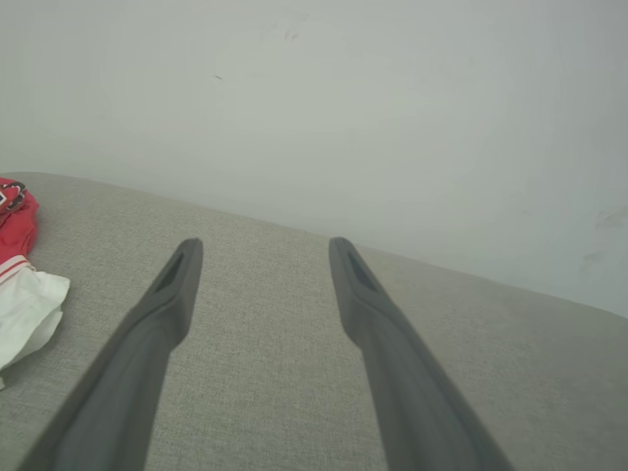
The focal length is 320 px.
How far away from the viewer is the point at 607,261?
766 mm

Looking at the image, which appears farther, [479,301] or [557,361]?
[479,301]

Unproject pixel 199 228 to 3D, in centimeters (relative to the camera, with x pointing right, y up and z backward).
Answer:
(-15.0, 0.9, -40.4)

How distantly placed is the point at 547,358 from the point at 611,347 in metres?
0.160

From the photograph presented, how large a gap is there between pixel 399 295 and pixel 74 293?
1.117ft

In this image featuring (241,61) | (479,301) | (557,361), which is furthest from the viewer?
(241,61)

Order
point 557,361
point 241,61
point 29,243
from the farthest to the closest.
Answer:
point 241,61, point 557,361, point 29,243

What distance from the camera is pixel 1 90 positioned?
52.7 centimetres

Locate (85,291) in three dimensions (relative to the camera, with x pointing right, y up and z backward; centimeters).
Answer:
(-20.0, -5.0, -25.8)

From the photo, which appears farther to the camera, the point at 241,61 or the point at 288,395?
the point at 241,61

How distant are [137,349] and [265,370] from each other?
205 millimetres

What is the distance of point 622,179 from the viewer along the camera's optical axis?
2.195ft

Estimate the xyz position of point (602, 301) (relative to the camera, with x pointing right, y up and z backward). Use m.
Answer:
(0.692, -0.160, -0.824)

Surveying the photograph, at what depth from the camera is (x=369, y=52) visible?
1.765 feet

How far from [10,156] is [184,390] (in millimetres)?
726

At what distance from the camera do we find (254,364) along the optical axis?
10.00 inches

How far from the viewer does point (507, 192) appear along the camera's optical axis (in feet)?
2.215

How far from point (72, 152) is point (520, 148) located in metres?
0.884

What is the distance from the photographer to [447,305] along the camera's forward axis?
0.417 meters

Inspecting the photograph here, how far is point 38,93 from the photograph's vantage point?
1.754ft

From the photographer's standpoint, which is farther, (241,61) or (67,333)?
(241,61)

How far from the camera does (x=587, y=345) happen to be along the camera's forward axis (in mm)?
441

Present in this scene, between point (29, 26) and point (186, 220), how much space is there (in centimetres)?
48.6
